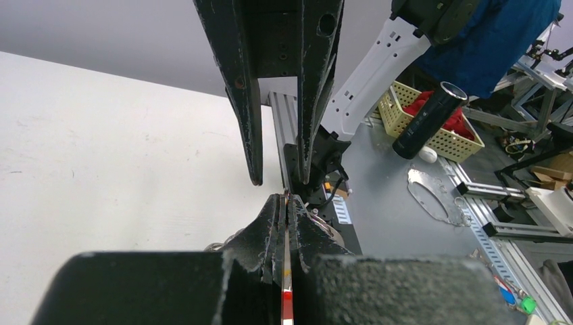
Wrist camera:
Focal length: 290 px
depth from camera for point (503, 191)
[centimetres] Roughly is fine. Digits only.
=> 84
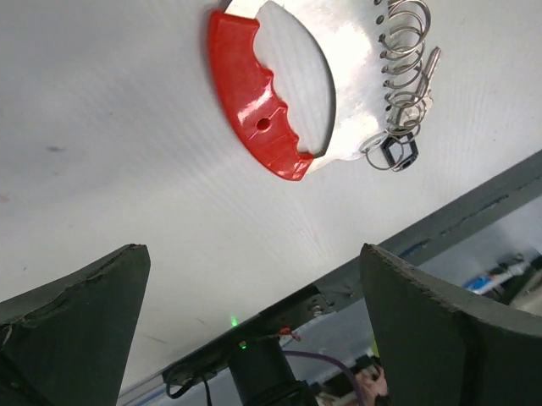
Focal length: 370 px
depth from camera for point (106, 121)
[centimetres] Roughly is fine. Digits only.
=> 16
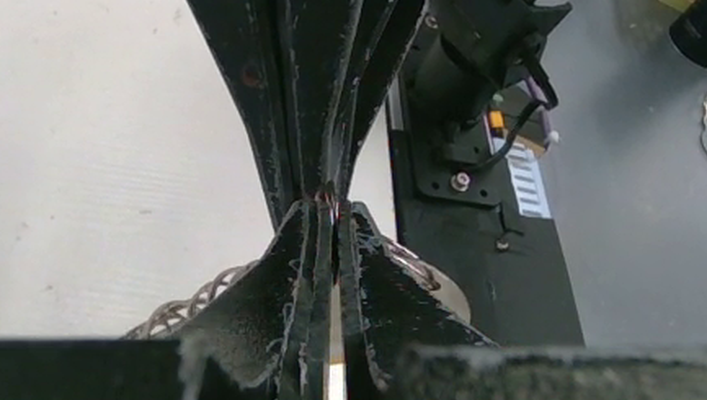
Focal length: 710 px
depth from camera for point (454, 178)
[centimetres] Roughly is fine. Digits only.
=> 54
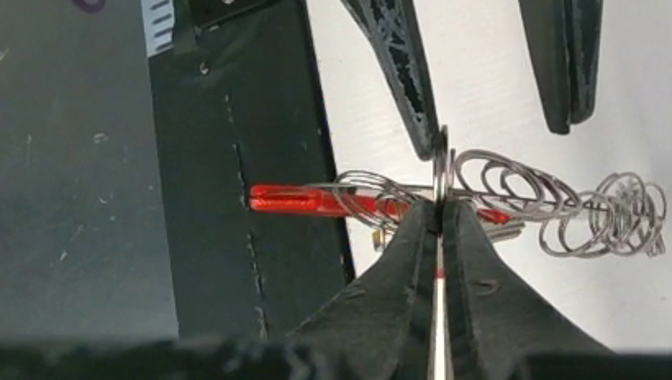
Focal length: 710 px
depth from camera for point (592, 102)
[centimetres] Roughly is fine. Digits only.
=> 14
